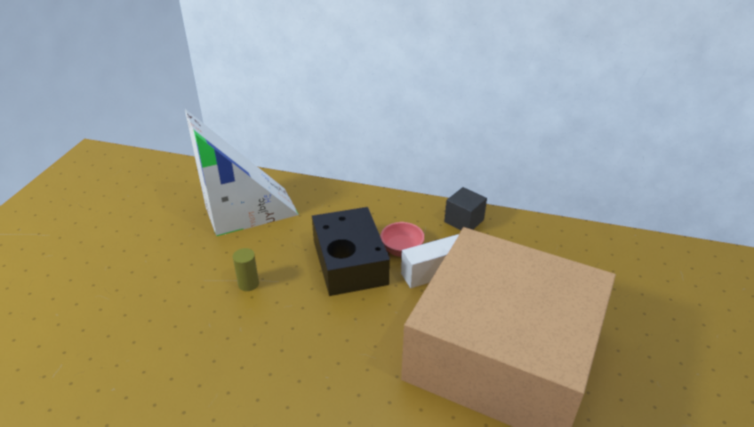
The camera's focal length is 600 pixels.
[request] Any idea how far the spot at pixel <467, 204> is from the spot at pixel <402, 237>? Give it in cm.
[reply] 9.1
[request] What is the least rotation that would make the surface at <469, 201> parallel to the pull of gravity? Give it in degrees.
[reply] 90
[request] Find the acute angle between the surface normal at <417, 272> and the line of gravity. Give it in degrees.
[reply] 90
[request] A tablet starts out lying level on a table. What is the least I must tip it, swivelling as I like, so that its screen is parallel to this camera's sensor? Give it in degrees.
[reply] 52
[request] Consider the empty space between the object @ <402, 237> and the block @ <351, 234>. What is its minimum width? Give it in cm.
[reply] 0.7
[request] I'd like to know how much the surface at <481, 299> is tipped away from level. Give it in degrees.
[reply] 0
